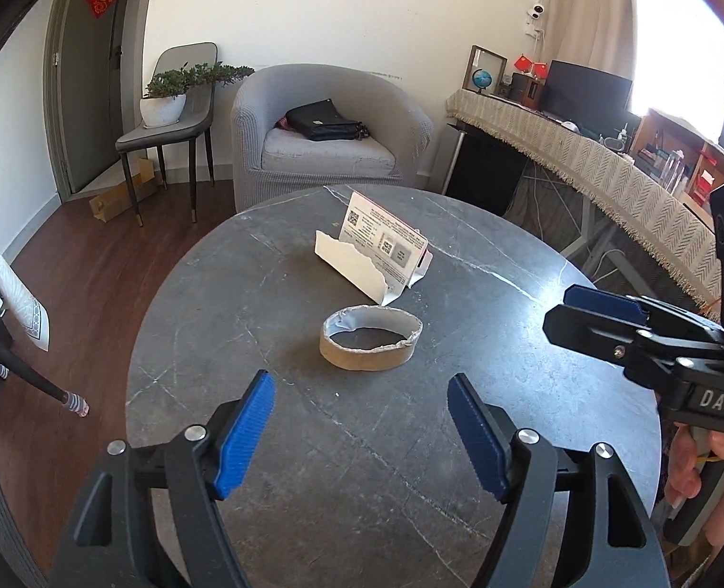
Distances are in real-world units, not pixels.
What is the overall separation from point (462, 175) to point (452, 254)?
4.475 feet

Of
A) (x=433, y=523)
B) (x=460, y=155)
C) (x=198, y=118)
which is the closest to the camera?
(x=433, y=523)

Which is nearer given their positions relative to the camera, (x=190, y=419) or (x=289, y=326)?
(x=190, y=419)

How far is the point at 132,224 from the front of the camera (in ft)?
3.467

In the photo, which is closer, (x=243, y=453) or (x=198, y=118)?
(x=243, y=453)

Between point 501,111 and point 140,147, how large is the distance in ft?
5.047

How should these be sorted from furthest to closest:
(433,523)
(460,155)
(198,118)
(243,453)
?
1. (460,155)
2. (198,118)
3. (433,523)
4. (243,453)

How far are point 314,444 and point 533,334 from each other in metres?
0.193

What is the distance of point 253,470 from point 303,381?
58 mm

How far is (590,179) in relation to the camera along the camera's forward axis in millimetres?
658

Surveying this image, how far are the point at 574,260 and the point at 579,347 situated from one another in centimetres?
123.1

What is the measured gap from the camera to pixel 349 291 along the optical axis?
0.216 meters

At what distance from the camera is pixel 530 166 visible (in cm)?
137.8

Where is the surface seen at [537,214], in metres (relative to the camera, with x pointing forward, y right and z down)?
(1.396, 0.991, -0.451)

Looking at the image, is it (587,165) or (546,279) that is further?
(587,165)

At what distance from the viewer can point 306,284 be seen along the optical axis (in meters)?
0.214

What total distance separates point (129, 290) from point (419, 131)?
1.167 meters

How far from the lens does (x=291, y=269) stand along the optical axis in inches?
8.74

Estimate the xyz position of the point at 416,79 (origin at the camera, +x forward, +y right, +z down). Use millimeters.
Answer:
(1245, 296, -1154)

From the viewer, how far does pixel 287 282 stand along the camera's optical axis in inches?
8.30

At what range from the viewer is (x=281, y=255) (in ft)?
0.762

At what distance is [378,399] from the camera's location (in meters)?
0.157

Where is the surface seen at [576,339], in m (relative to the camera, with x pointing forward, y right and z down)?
(0.099, 0.092, 0.019)
